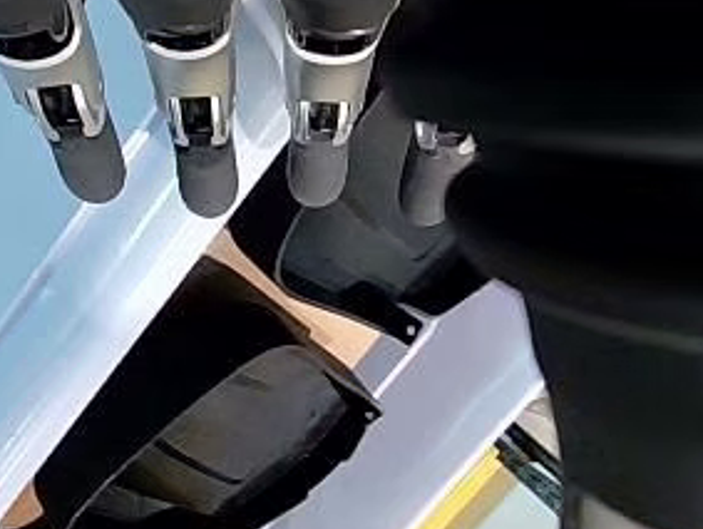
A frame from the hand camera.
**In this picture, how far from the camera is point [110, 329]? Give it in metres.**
0.198m

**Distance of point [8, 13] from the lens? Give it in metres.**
0.099m

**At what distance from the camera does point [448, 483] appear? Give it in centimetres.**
51.7cm

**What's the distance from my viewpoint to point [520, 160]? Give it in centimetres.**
6.4cm

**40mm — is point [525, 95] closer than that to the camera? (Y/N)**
N

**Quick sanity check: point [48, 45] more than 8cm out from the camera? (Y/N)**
Y

